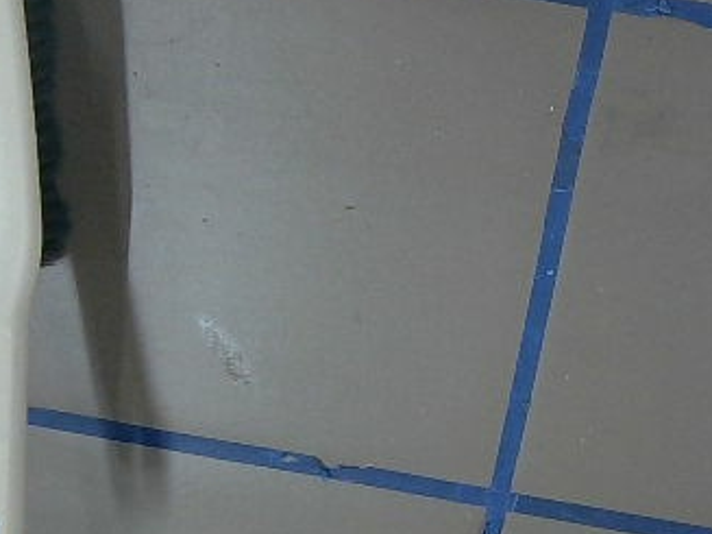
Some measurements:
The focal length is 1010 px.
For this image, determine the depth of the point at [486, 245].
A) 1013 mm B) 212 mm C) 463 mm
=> C
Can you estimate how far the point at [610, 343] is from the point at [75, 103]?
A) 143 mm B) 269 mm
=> B
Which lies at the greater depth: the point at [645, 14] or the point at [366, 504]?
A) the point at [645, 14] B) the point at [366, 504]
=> B
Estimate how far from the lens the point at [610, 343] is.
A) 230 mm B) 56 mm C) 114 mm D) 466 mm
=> D
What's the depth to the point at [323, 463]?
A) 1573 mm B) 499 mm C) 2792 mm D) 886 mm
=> B
